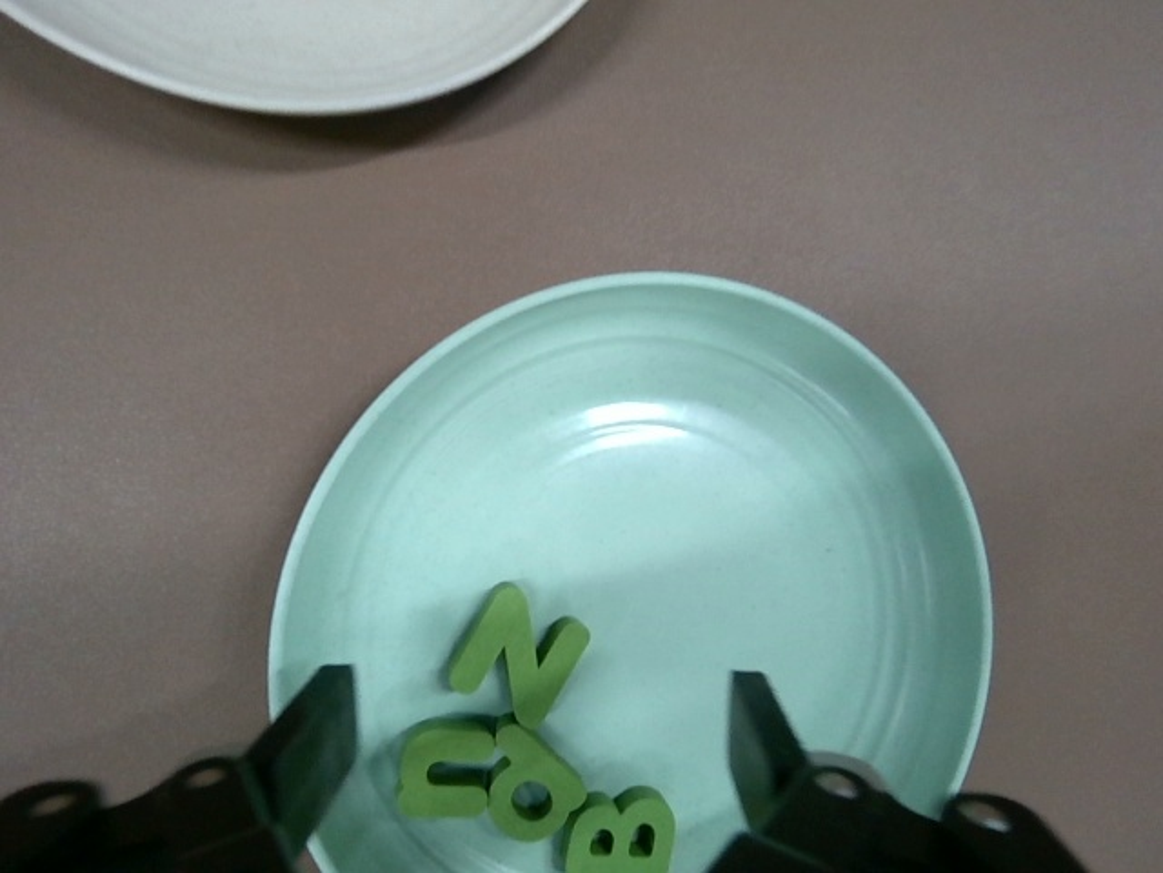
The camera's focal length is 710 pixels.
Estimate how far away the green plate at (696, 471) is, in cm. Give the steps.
True span ≈ 19.1 cm
Edges: (284, 572), (985, 572)
Span in pixels = 985 - 284 = 701 px
Depth = focal length · true span / span in pixels = 710 · 19.1 / 701 = 19.3 cm
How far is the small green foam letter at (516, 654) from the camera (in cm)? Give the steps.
True span ≈ 3.0 cm
Edges: (469, 628), (564, 682)
Span in pixels = √((564 - 469)² + (682 - 628)²) = 109 px
Depth = focal length · true span / span in pixels = 710 · 3.0 / 109 = 19.5 cm
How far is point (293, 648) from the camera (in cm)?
16.6
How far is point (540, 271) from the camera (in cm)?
20.4
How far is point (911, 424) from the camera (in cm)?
20.2
